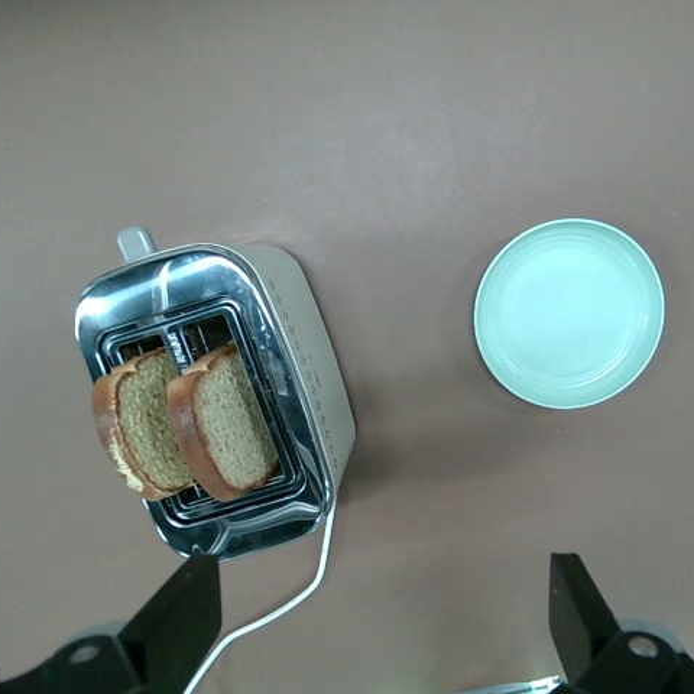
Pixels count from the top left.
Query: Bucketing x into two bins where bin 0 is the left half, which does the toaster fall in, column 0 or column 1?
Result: column 0
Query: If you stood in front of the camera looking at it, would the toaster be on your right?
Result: yes
